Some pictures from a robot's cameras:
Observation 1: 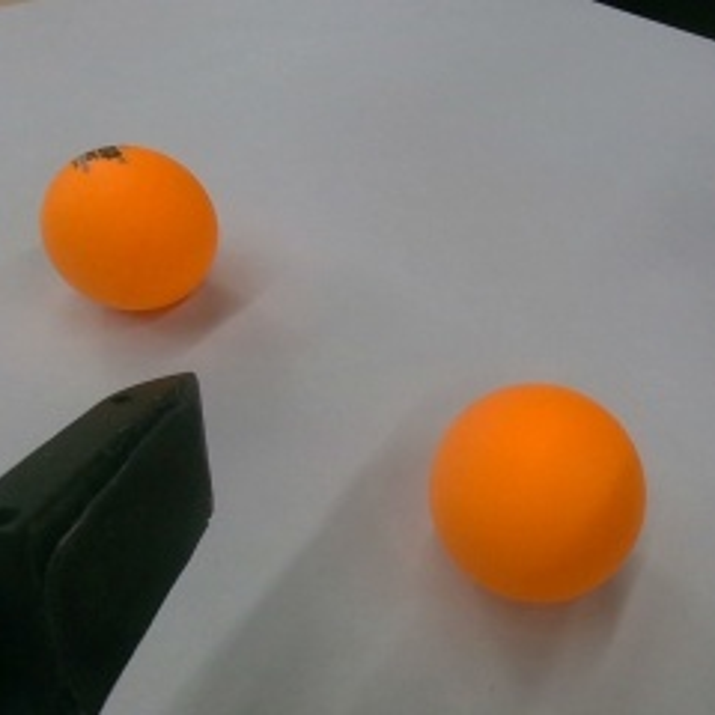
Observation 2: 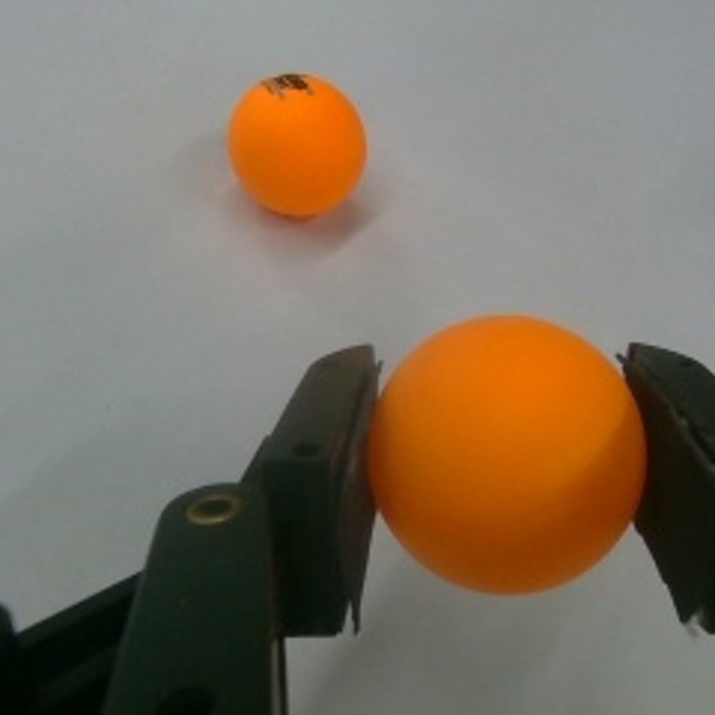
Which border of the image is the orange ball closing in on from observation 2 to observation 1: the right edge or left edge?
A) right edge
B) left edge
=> A)
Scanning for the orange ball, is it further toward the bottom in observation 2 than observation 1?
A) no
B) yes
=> A)
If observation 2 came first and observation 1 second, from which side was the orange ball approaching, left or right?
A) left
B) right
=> A)
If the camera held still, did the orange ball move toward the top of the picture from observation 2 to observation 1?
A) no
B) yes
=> A)
